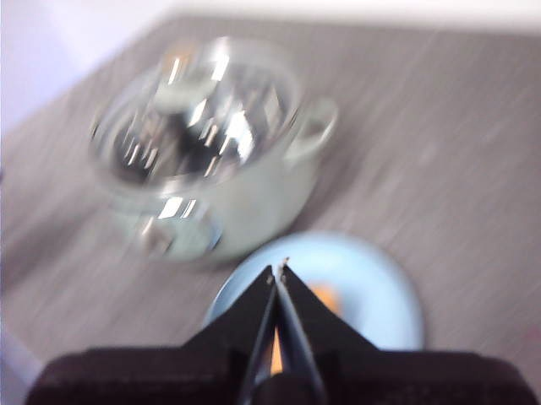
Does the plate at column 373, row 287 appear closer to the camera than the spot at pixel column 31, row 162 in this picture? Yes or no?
yes
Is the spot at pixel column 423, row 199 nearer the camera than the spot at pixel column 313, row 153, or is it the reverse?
spot at pixel column 313, row 153
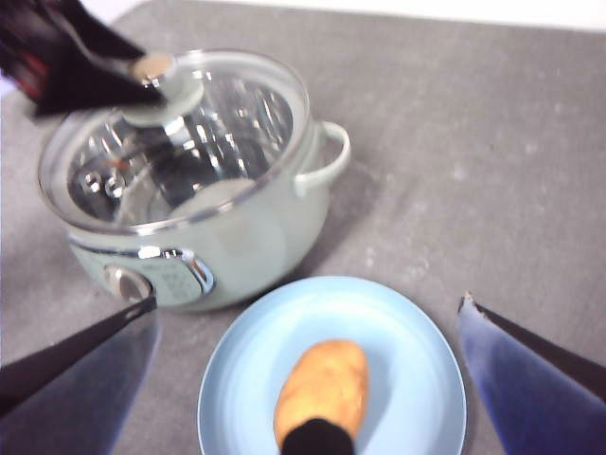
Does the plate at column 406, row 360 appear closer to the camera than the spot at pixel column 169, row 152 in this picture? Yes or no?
yes
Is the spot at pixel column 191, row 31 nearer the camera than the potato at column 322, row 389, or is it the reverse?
potato at column 322, row 389
